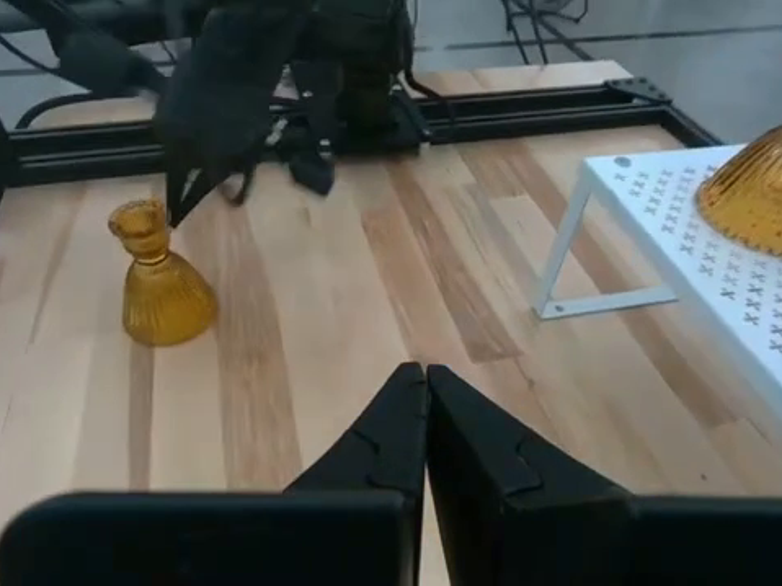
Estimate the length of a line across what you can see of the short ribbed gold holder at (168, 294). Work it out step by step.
Physical size ≈ 10.1 cm
Edges: (154, 200), (174, 344)
Apparent size = √((174 - 154)² + (344 - 200)²) = 145 px
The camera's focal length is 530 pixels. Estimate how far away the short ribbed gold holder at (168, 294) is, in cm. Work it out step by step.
Depth = focal length · physical size / apparent size = 530 · 10.1 / 145 = 36.9 cm
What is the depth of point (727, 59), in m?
2.850
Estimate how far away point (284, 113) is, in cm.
57.1
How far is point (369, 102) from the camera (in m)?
0.540
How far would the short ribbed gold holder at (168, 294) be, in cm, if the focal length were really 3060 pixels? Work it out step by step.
Depth = focal length · physical size / apparent size = 3060 · 10.1 / 145 = 213.1 cm
